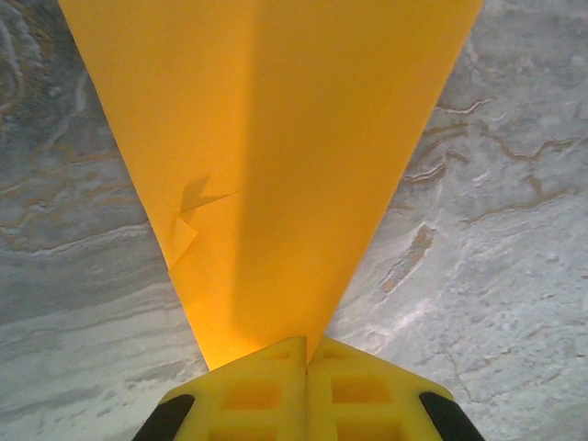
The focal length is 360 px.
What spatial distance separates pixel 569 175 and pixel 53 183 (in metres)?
0.157

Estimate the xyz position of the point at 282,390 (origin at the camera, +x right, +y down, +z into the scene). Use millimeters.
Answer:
(-3, 31, 65)

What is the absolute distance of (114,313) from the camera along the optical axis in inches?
3.48

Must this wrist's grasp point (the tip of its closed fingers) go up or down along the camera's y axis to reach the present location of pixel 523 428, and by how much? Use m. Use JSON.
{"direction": "down", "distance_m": 0.032}

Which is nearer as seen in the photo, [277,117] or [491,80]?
[277,117]

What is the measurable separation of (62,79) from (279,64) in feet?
0.175

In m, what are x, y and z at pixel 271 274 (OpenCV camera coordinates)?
(-0.007, 0.013, 0.092)

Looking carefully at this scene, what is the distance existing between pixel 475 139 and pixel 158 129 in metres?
0.095

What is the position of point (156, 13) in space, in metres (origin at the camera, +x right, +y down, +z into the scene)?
(-0.034, -0.050, 0.087)

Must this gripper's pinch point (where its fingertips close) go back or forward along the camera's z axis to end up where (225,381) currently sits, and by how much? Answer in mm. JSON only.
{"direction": "back", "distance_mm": 24}

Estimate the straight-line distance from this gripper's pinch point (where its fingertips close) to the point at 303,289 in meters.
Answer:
0.017

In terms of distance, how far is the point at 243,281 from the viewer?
91 mm

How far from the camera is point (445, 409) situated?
2.28 inches

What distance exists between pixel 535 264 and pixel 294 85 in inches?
3.81

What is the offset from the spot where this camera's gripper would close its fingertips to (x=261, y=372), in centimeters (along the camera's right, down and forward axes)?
(-0.9, -0.5, -2.1)

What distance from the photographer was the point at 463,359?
4.37 inches

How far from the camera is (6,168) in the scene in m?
0.084

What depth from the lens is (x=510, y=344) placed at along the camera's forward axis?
0.115 metres

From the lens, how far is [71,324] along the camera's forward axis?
8.6 cm

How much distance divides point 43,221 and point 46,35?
1.79 inches

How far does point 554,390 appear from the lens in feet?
0.389

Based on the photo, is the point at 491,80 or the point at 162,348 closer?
the point at 162,348

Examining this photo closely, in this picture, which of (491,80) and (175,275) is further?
(491,80)

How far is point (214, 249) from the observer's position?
0.299 ft

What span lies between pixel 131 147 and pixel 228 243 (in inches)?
1.33
